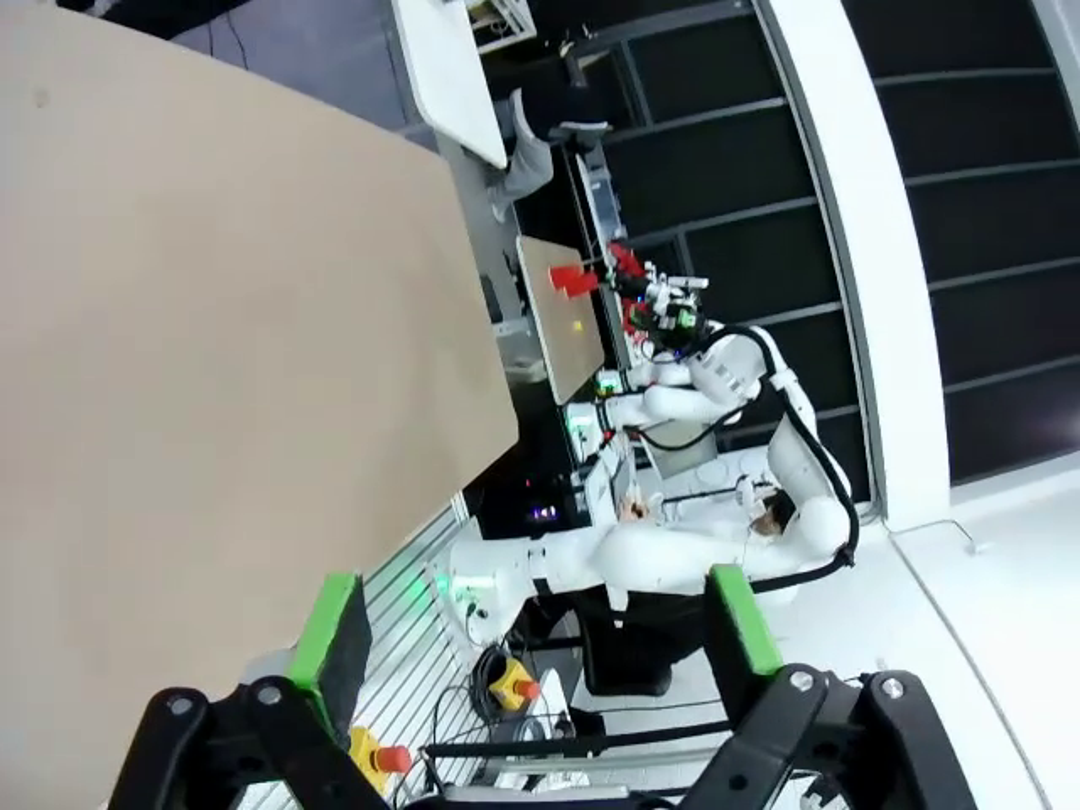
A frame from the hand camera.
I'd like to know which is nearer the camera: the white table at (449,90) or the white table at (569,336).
the white table at (449,90)

